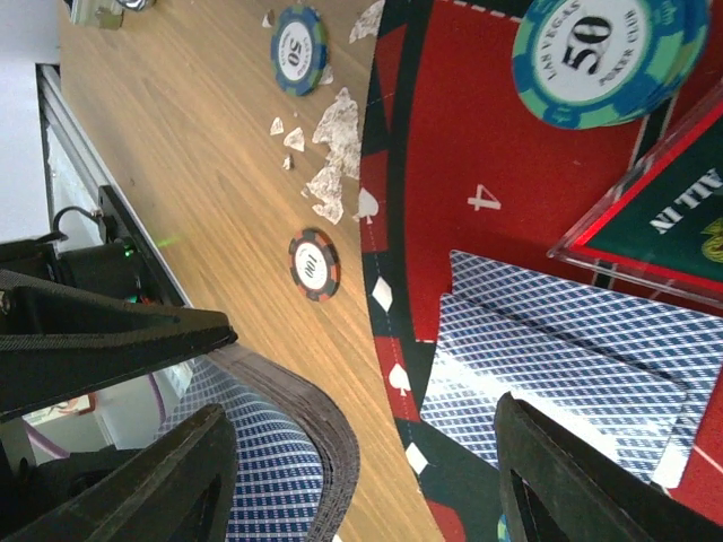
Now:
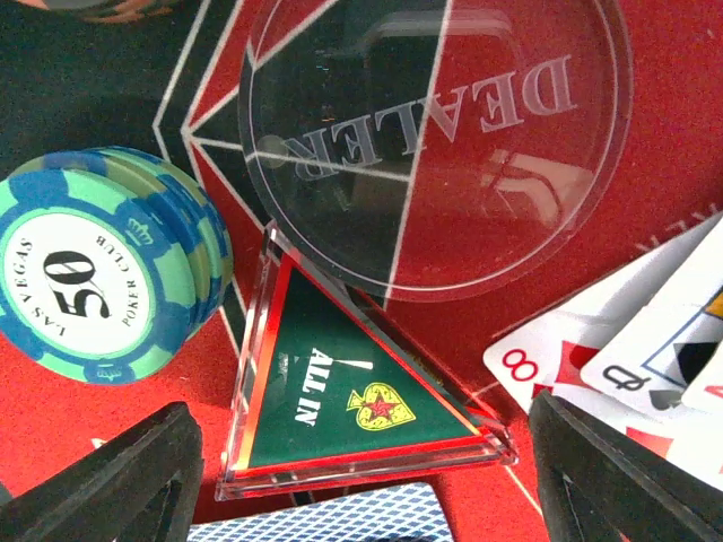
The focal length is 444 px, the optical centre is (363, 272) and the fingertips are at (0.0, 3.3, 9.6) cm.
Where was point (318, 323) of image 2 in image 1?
out of view
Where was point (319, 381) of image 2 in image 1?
[695, 198]
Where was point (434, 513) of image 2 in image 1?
[717, 349]
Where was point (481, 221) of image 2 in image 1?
out of view
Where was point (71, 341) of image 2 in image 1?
[553, 85]
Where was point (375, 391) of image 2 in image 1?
out of view
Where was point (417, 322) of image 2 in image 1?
out of view
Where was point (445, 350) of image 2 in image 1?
out of view
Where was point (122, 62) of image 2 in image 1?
out of view
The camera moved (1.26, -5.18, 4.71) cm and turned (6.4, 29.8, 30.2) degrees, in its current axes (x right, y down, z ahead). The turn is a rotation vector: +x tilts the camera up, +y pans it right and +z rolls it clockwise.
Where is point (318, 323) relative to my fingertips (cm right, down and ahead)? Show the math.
Match in image 1: out of view, so can't triangulate
Depth by eye ≈ 8.8 cm
Right of the camera = (x − centre x) × depth ÷ focal length = (318 − 363) × 8.8 ÷ 444 = -0.9 cm
Down from the camera = (y − centre y) × depth ÷ focal length = (323 − 272) × 8.8 ÷ 444 = 1.0 cm
Offset = (right, down, depth) − fingertips = (-0.9, 1.0, 8.8) − (0.0, 3.3, 9.6) = (-0.9, -2.3, -0.8) cm
If I closed now, would that point be between the fingertips? no
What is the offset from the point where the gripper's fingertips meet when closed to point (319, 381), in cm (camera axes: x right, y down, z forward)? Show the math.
Match in image 1: (695, 198)
Lens distortion: small
With the camera's turn undone = (695, 198) rotated by (-6.4, -29.8, -30.2) degrees = (371, 183)
Disparity in y = 183 − 381 = -198 px
Pixels from centre = 183 − 272 = -89 px
Depth = (focal length × move down − pixels from centre × move ahead) ÷ disparity = (444 × (-5.18) − (-89) × 4.71) ÷ (-198) = (-2299.92 − (-419.19)) ÷ (-198) = -1880.73 ÷ (-198) = 9.5 cm
Right of the camera = (x − centre x) × depth ÷ focal length = (319 − 363) × 9.5 ÷ 444 = -0.9 cm
Down from the camera = (y − centre y) × depth ÷ focal length = (381 − 272) × 9.5 ÷ 444 = 2.3 cm
Offset = (right, down, depth) − fingertips = (-0.9, 2.3, 9.5) − (0.0, 3.3, 9.6) = (-0.9, -1.0, -0.1) cm
If I closed now, would that point be between the fingertips? yes
